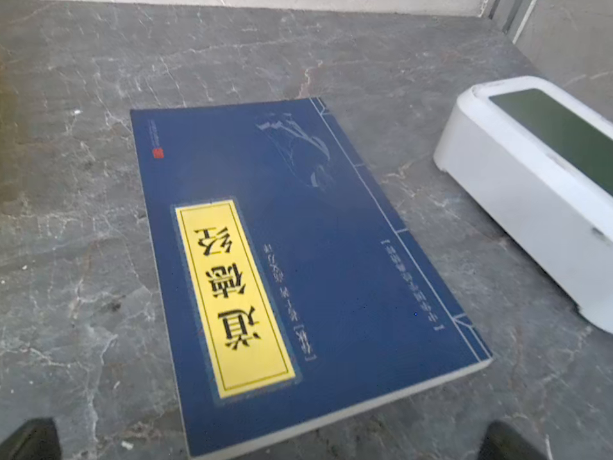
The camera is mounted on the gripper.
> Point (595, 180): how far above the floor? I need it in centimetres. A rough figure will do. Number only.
5
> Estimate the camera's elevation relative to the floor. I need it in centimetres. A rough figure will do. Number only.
18
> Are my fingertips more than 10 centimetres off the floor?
no
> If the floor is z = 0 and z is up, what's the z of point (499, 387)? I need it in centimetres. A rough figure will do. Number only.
0
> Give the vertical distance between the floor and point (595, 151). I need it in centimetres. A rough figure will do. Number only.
5
